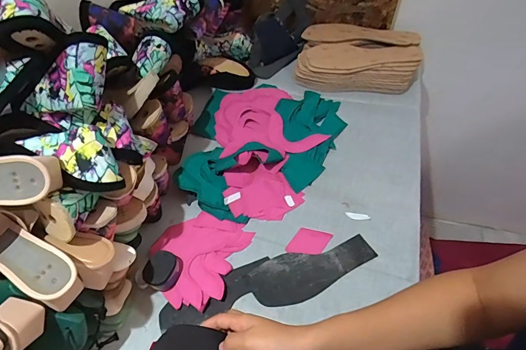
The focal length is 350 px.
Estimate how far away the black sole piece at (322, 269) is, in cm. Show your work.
Edges: (250, 291), (374, 250)
Real size ≈ 21.5 cm
Size in pixels = √((374 − 250)² + (291 − 250)²) = 131 px
Distance from the camera = focal length × real size ÷ size in pixels = 350 × 21.5 ÷ 131 = 57.4 cm
